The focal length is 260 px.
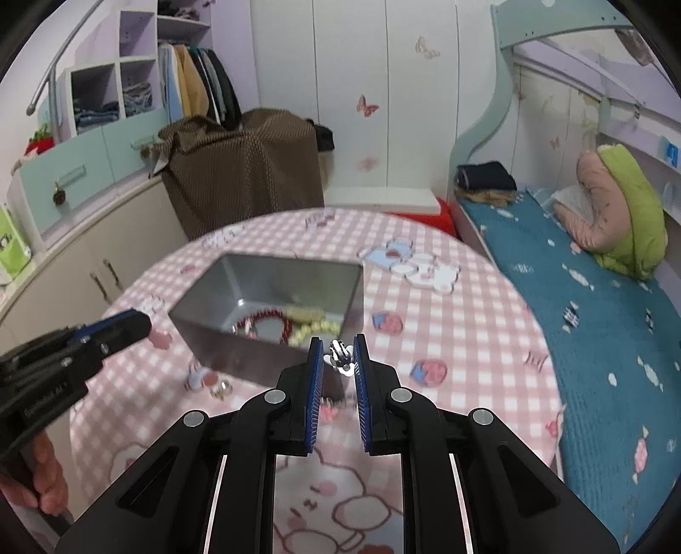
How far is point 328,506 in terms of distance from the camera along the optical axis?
0.13 meters

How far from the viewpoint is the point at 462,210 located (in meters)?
1.20

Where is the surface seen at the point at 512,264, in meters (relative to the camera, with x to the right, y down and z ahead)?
(0.625, -0.069, 0.777)

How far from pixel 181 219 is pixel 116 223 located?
0.34m

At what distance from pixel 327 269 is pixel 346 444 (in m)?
0.14

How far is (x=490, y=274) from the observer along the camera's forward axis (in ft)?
0.98

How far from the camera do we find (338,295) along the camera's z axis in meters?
0.24

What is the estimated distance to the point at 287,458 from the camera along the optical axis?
6.12 inches

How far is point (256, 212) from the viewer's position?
86.1cm

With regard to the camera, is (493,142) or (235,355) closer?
(235,355)

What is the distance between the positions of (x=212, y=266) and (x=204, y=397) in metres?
0.12

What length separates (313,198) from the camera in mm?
1170

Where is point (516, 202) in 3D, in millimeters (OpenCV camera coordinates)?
(1032, -463, 1193)

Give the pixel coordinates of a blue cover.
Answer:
[596,320]

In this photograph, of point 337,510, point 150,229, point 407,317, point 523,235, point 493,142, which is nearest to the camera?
point 337,510

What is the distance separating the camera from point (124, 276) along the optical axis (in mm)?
696

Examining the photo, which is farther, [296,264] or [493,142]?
[493,142]

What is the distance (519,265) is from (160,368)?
1.01 m
